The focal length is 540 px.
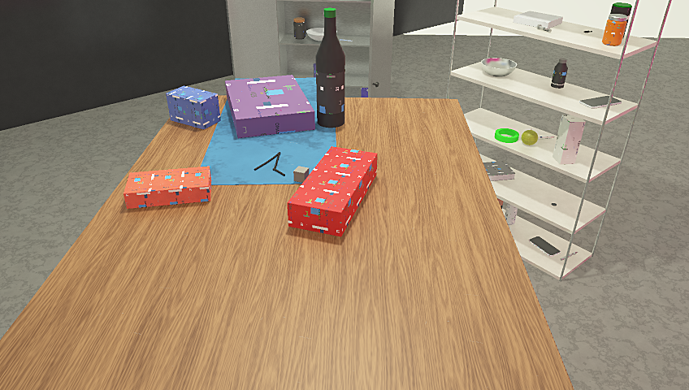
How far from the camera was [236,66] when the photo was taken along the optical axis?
9.311ft

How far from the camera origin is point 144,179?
1.14m

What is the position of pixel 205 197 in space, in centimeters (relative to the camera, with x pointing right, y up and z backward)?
(-29.1, -0.4, -113.2)

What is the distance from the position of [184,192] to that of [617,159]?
1.85m

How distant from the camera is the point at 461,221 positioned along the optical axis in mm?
1083

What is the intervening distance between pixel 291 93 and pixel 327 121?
0.16 meters

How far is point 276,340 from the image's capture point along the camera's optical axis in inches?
31.87

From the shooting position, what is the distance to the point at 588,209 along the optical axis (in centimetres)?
237.6

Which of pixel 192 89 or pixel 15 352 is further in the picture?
pixel 192 89

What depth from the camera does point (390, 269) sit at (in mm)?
954

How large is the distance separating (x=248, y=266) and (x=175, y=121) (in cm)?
68.5

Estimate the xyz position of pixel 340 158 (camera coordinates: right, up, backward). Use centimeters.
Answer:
(-0.8, 8.1, -118.9)

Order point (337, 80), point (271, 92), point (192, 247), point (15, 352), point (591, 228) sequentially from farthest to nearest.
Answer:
point (591, 228), point (271, 92), point (337, 80), point (192, 247), point (15, 352)

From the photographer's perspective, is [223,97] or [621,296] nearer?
[223,97]

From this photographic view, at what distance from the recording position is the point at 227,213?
3.620 ft

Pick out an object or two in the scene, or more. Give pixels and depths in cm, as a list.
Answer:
- box [193, 107]: 142.5 cm
- bottle [330, 75]: 138.4 cm

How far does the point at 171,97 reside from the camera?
1.45 metres

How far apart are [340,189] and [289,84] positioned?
0.63 metres
